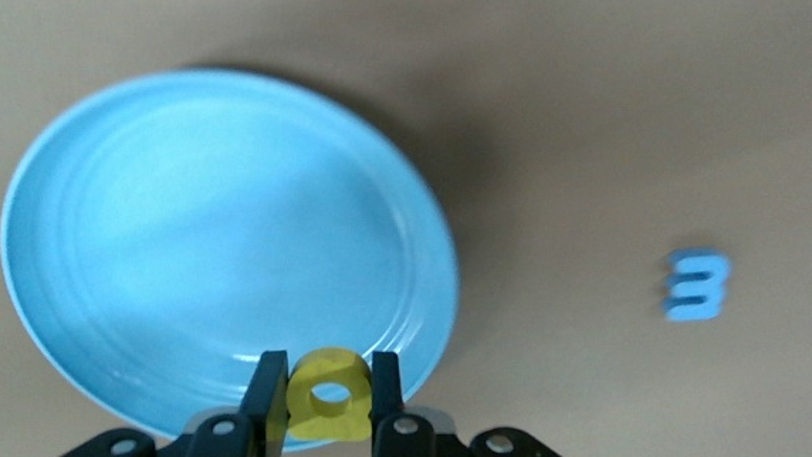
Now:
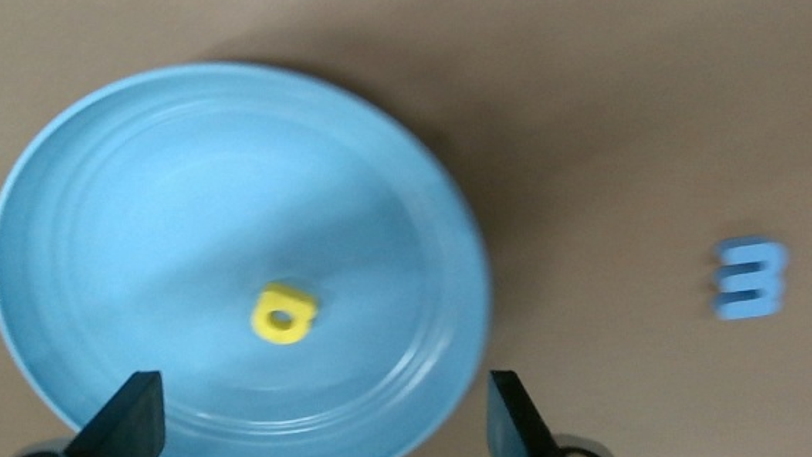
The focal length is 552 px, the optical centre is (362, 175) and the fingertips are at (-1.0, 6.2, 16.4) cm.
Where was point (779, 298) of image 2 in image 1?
[719, 304]
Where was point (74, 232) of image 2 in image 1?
[79, 215]
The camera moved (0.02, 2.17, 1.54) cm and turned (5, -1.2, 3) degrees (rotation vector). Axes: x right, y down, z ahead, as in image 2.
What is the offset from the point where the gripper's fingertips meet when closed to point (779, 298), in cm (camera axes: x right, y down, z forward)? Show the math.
Same point in image 1: (719, 304)
Lens distortion: small
Without the rotation = (719, 304) rotated by (-5, 1.2, -3) degrees = (752, 338)
Parallax in y = 338 - 298 = 40 px
Pixels from centre = 338 - 175 = 163 px
Depth = (focal length × move down - pixels from centre × move ahead) / parallax = (552 × 2.17 - 163 × 1.54) / 40 = (1197.84 - 251.02) / 40 = 946.82 / 40 = 23.7 cm
Right of the camera ≈ 18.1 cm
Down from the camera ≈ 5.4 cm
Offset = (right, down, depth) - fingertips = (18.1, 5.4, 23.7) - (-1.0, 6.2, 16.4) = (19.1, -0.8, 7.3) cm
Between the fingers? no
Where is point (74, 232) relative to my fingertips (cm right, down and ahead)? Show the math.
Same point in image 1: (79, 215)
Lens distortion: small
Without the rotation = (79, 215) rotated by (-5, 1.2, -3) degrees = (94, 278)
Parallax in y = 278 - 232 = 46 px
Pixels from centre = 278 - 175 = 103 px
Depth = (focal length × move down - pixels from centre × move ahead) / parallax = (552 × 2.17 - 103 × 1.54) / 46 = (1197.84 - 158.62) / 46 = 1039.22 / 46 = 22.6 cm
Right of the camera = (x - centre x) × depth / focal length = (74 - 362) × 22.6 / 552 = -11.8 cm
Down from the camera = (y - centre y) × depth / focal length = (232 - 175) × 22.6 / 552 = 2.3 cm
Offset = (right, down, depth) - fingertips = (-11.8, 2.3, 22.6) - (-1.0, 6.2, 16.4) = (-10.8, -3.9, 6.2) cm
Between the fingers? no
